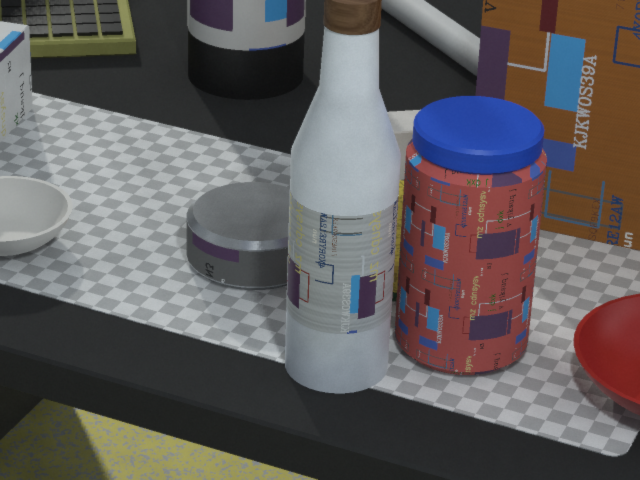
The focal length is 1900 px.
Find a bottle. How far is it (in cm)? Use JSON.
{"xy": [343, 214], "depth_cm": 102.2}
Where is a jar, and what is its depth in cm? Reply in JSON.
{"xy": [469, 234], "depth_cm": 104.8}
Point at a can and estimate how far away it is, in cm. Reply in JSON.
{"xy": [240, 235], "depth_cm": 116.3}
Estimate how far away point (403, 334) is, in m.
1.106
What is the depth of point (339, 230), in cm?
102.7
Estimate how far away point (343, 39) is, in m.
0.990
